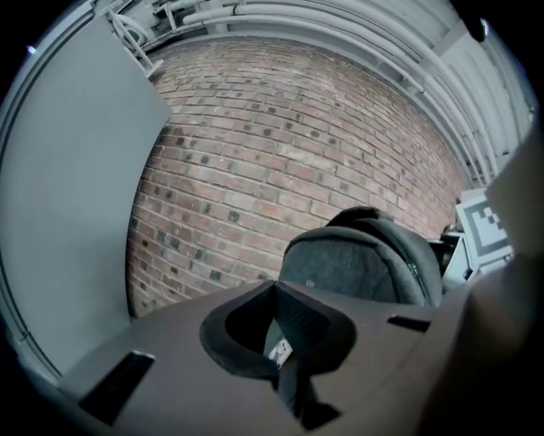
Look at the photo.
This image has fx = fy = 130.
[INFO] the spot at pixel (x=171, y=156) camera distance: 17.3 inches.
[INFO] direct distance the spot at pixel (x=171, y=156)–the spot at pixel (x=264, y=242): 21.1 inches.
[INFO] distance from the spot at pixel (x=244, y=259) to the spot at pixel (x=211, y=154): 16.5 inches.
[INFO] viewer distance to the spot at pixel (x=209, y=287): 17.2 inches.
